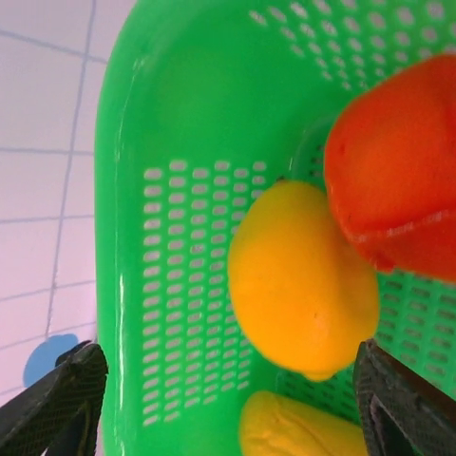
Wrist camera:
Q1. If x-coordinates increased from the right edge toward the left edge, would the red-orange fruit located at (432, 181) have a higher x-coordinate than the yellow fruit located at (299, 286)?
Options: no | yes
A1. no

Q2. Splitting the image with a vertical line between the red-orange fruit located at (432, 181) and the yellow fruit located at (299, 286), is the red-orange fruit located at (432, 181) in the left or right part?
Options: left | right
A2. right

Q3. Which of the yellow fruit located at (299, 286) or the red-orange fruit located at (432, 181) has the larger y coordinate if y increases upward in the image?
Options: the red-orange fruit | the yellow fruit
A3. the red-orange fruit

